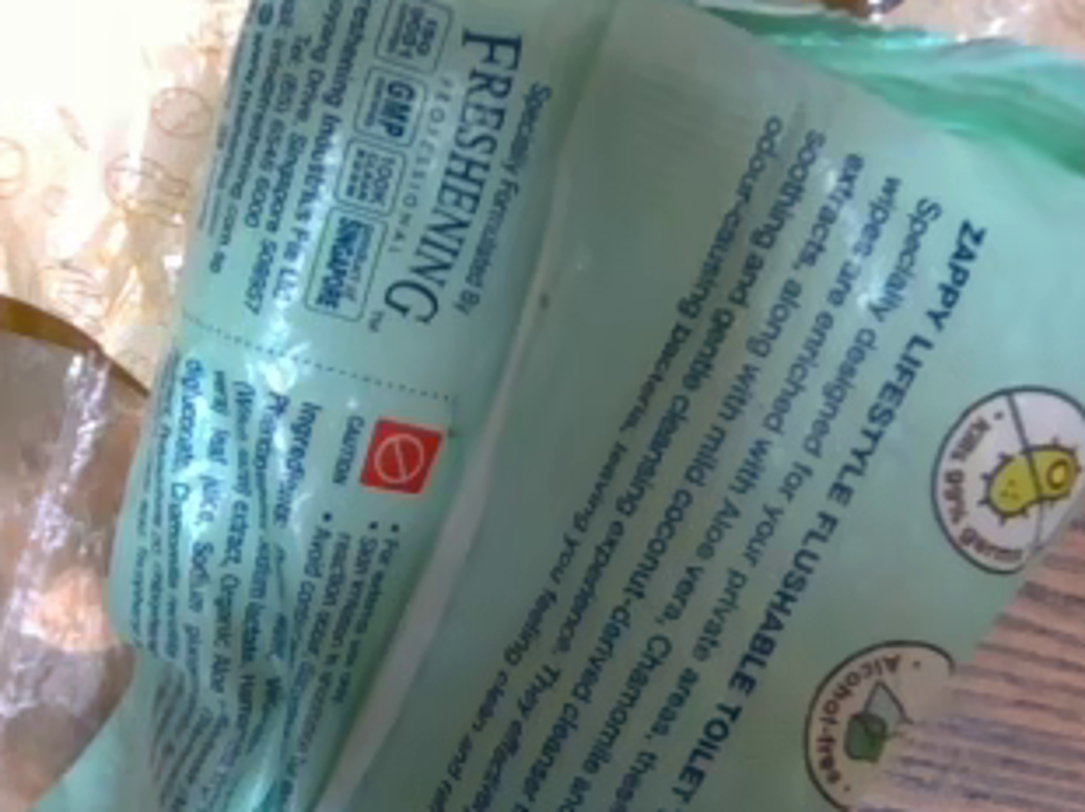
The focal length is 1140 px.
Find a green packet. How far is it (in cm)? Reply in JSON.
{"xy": [708, 281], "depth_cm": 7.3}
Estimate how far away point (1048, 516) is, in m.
0.08
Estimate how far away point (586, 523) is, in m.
0.08
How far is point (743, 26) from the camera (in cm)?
7.2
